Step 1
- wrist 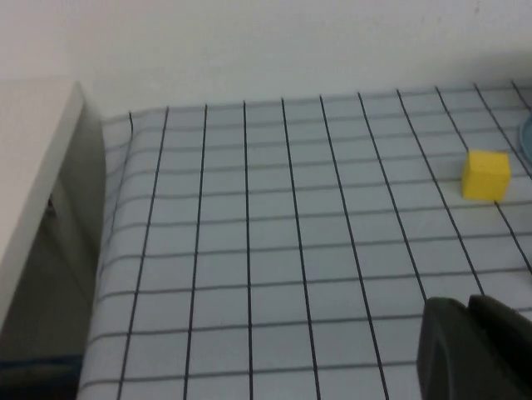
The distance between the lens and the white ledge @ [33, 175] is 0.531 meters.
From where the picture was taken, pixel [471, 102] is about 0.688 meters away.
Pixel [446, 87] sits 0.715 meters from the camera.
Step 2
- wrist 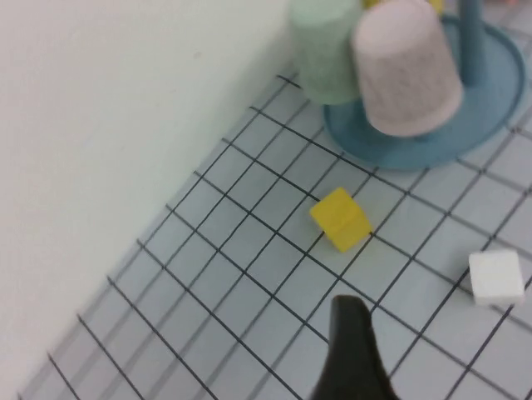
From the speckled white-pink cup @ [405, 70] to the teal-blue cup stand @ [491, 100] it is 0.159 meters.
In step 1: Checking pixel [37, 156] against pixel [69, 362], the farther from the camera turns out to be pixel [69, 362].
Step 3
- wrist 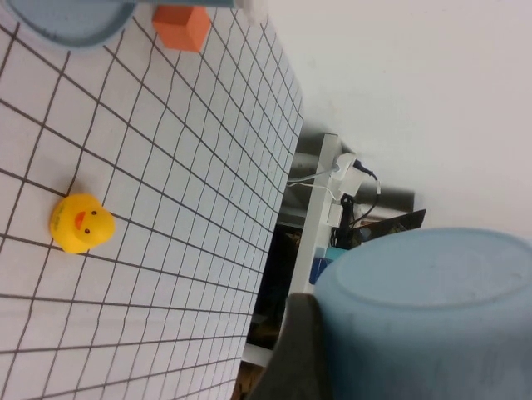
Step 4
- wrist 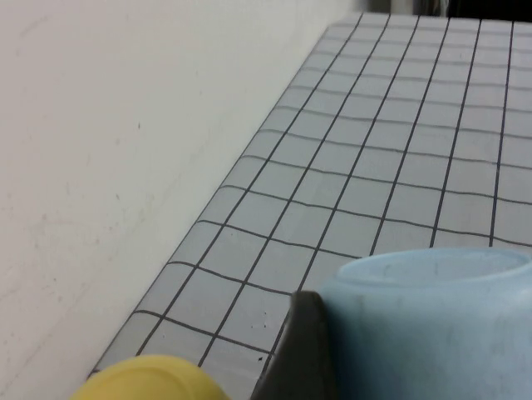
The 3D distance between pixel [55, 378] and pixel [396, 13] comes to 0.788 meters.
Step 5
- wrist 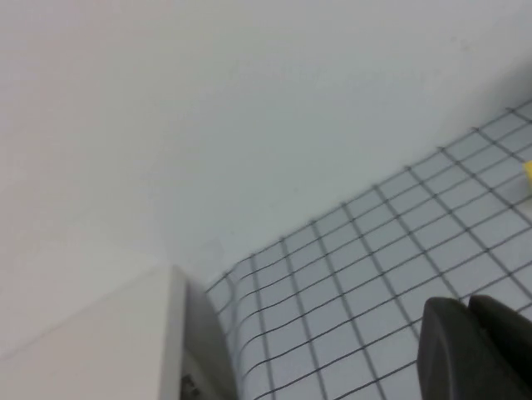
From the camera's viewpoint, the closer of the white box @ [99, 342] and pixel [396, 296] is pixel [396, 296].
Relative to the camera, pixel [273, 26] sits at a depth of 0.619 meters.
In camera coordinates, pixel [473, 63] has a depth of 0.688 meters.
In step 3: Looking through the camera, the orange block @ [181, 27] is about 0.481 meters away.
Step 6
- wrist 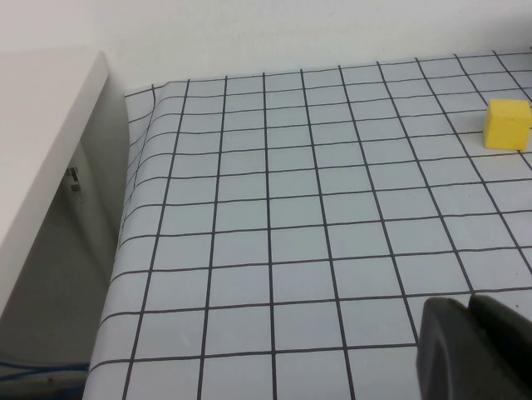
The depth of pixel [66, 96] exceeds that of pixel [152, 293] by 0.175 meters.
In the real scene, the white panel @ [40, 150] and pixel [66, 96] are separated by 0.114 meters, point to point.
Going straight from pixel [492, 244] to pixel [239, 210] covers 0.230 meters.
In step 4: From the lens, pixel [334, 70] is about 0.716 meters away.
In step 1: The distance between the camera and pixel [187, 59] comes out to 0.665 meters.
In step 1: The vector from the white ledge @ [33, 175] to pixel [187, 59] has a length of 0.251 meters.
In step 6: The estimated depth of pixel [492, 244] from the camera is 0.435 meters.
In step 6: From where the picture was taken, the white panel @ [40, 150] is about 0.510 meters away.
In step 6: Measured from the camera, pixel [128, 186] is 0.579 meters away.
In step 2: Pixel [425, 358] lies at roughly 0.408 meters from the camera.
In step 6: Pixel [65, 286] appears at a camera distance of 0.960 meters.
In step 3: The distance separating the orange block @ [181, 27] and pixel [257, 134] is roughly 0.315 meters.
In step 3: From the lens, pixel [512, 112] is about 0.822 meters away.
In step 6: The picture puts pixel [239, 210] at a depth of 0.495 meters.
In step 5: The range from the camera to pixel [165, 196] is 0.705 meters.
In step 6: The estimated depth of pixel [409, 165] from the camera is 0.528 meters.
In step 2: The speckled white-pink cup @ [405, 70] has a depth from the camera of 0.374 meters.
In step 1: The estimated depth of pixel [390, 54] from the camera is 0.677 meters.
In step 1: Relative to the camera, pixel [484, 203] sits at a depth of 0.540 meters.
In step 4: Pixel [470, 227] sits 0.431 meters from the camera.
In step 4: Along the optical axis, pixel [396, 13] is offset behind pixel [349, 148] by 0.326 meters.
